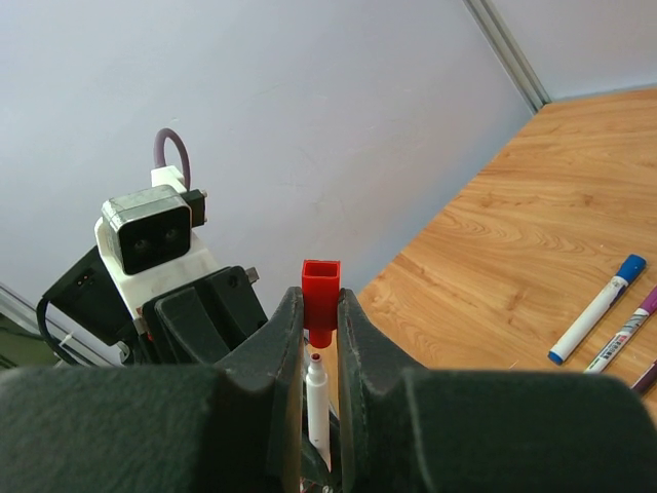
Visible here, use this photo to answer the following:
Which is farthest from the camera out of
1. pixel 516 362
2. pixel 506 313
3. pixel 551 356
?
pixel 506 313

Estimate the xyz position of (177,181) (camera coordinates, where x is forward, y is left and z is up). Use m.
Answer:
(0.244, 0.091, 0.038)

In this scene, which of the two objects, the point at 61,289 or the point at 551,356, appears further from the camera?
the point at 551,356

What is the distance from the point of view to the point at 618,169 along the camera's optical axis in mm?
546

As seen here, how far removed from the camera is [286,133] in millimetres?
761

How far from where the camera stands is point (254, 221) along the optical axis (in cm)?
78.2

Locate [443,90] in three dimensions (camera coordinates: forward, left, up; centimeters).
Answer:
(82.2, -24.5, 31.6)

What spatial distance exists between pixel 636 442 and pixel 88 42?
81.4cm

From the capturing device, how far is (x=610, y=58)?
672 millimetres

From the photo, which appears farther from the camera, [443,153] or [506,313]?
[443,153]

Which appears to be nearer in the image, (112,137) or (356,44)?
(112,137)

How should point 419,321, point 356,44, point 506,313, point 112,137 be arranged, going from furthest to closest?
point 356,44 → point 112,137 → point 419,321 → point 506,313

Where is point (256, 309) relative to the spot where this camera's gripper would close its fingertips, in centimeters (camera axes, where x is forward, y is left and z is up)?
(8.3, 3.4, -1.9)

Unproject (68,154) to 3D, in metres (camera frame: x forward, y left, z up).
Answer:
(0.671, 0.437, 0.152)

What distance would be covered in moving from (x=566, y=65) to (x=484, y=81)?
15.1cm

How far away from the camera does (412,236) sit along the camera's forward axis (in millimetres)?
874

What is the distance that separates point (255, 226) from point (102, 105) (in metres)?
0.333

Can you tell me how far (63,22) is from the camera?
62.9 cm

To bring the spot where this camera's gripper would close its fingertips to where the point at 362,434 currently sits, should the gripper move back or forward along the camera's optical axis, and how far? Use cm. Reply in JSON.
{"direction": "back", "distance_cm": 9.4}

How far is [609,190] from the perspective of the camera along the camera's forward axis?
53.1 centimetres

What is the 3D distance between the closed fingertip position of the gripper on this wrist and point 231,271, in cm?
10.0

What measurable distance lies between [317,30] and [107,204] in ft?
2.130

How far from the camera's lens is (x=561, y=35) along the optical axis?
0.712 m

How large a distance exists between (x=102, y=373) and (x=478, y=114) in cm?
93.6

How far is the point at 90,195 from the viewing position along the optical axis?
69.6 cm

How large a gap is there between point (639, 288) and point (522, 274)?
140mm

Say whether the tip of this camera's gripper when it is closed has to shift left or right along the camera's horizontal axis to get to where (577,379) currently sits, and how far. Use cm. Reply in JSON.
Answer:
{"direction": "right", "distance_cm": 2.8}
